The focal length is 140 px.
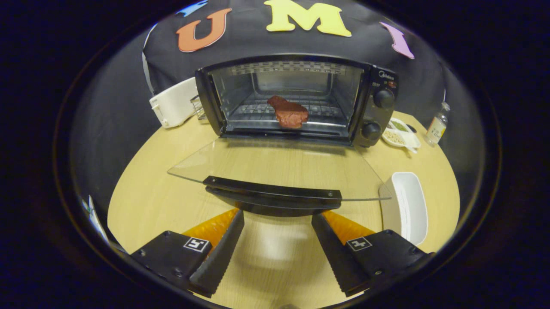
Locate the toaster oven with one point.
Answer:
[296,101]

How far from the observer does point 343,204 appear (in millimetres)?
179

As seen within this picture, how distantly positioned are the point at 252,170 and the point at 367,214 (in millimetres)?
210

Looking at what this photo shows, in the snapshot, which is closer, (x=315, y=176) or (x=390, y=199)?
(x=390, y=199)

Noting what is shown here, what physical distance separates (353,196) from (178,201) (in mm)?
303

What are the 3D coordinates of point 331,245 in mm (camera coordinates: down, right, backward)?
(80, 41, -80)

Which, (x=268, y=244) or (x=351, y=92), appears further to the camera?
(x=351, y=92)

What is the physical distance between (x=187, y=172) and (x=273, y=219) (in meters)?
0.208

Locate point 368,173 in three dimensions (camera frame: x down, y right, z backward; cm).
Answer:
(3.5, 16.5, -21.6)

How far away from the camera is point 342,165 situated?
0.235 m

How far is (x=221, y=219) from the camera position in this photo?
11.3 cm

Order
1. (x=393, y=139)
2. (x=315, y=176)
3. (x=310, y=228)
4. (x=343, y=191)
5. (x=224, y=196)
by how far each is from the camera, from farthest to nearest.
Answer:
(x=393, y=139)
(x=315, y=176)
(x=343, y=191)
(x=310, y=228)
(x=224, y=196)

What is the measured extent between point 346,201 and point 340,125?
16.4 centimetres

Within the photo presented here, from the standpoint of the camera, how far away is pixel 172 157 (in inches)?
11.18

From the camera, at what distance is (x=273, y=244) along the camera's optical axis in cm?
14.2

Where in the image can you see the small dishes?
(399, 133)

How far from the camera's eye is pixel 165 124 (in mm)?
363

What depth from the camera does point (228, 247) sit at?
0.082 meters

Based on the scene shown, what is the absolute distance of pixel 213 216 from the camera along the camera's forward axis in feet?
0.574

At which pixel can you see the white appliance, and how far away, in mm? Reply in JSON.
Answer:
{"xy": [174, 103], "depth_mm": 323}
